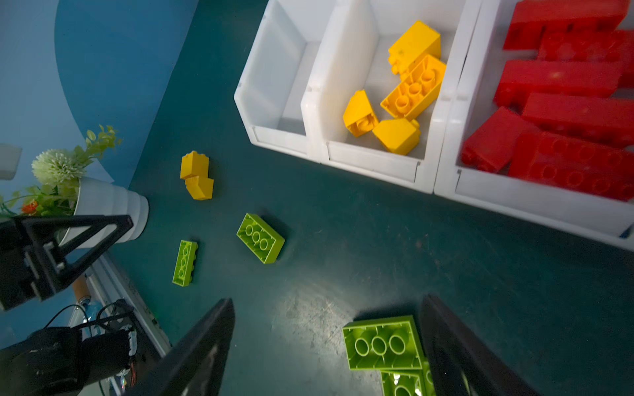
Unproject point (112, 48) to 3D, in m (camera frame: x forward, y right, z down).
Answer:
(0.500, -0.466, -0.282)

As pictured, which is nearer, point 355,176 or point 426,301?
point 426,301

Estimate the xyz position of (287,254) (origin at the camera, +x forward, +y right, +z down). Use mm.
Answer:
(286, -39, 87)

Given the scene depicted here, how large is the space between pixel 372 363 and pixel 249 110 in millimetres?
291

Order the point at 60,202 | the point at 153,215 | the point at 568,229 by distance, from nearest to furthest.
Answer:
the point at 568,229 → the point at 60,202 → the point at 153,215

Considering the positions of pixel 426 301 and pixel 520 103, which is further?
pixel 520 103

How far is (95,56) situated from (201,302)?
549mm

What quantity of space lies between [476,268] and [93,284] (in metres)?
0.77

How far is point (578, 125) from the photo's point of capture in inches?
5.98

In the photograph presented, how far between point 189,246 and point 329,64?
34.7 cm

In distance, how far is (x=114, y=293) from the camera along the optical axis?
47.8 centimetres

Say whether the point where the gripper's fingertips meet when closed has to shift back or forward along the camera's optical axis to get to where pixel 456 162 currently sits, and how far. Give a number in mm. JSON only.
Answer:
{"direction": "forward", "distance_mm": 70}

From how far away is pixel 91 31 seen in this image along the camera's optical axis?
474 mm

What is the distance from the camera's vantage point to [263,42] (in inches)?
11.04

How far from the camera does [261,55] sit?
28.3 centimetres

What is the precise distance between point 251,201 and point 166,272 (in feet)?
0.75

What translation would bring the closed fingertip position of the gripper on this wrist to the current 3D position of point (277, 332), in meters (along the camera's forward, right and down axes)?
(0.175, -0.048, 0.120)

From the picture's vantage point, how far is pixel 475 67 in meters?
0.15

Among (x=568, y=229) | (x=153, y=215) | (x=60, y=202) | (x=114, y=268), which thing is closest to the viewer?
(x=568, y=229)

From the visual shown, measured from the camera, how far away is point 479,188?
0.17 metres

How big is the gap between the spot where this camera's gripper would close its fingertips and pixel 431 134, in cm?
13.7

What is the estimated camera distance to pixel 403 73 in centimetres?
23.4

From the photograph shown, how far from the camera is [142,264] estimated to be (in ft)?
1.49

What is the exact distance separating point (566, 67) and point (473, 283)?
0.550 ft

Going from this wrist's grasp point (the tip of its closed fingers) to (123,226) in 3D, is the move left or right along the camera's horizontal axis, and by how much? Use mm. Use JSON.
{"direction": "left", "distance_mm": 215}

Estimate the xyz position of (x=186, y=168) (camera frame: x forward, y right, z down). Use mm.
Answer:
(388, -231, -23)
